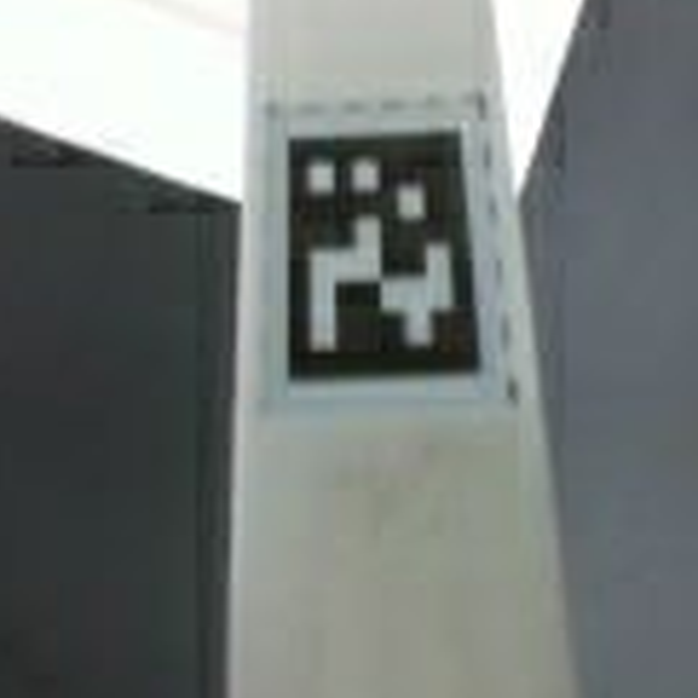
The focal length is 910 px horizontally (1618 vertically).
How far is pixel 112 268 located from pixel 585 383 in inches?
4.91

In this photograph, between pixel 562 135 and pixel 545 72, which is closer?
pixel 545 72

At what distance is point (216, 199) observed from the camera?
21.7 cm

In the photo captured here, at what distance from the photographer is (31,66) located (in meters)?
0.166

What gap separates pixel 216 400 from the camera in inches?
9.60

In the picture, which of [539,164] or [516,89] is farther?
[539,164]

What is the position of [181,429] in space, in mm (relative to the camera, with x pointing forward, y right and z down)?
(248, -46, 12)

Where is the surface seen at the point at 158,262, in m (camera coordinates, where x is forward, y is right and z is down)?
(0.223, -0.047, -0.012)

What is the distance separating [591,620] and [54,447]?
166 millimetres

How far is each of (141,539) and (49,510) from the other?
0.086 feet

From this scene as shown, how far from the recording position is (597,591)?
283mm

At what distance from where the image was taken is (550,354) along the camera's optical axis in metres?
0.241

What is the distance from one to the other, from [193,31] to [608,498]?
0.506ft

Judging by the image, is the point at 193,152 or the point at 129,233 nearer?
the point at 193,152

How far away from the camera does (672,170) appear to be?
0.716 feet

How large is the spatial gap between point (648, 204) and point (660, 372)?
0.035 metres

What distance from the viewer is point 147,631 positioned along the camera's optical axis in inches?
11.12

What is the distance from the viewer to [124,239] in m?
0.220

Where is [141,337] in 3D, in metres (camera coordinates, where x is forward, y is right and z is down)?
(0.233, -0.053, -0.002)

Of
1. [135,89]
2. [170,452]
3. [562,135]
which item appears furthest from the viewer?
[170,452]

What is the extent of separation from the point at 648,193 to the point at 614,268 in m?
0.014

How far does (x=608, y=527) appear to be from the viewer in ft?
0.886

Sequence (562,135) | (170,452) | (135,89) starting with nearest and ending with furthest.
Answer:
(135,89), (562,135), (170,452)
